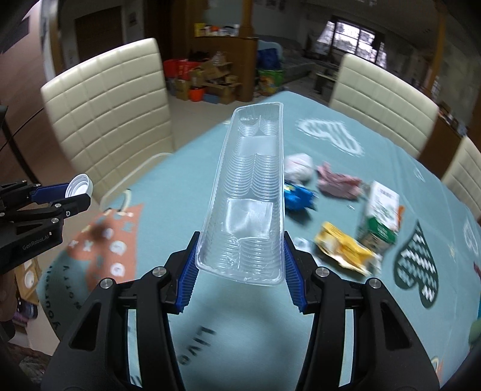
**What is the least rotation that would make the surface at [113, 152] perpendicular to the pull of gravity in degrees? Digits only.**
87

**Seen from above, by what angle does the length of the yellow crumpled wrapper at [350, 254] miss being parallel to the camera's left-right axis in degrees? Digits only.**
37

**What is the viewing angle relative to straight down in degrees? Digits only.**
38

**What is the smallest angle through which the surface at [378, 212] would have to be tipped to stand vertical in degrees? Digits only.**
83

